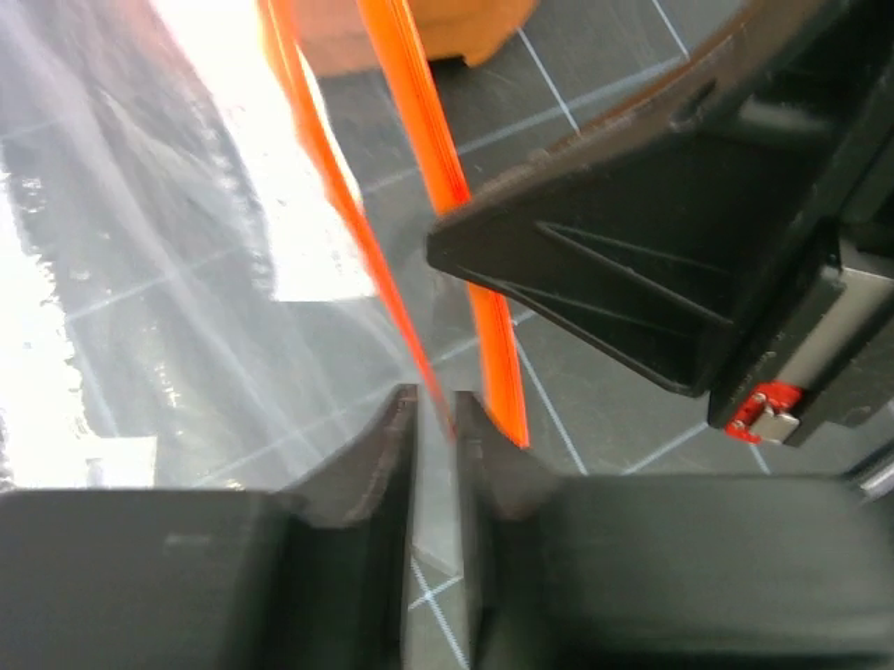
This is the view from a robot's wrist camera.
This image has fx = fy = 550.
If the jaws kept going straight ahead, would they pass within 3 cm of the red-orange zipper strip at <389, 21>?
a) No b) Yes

a)

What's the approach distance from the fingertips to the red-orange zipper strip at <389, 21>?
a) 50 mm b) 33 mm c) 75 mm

a)

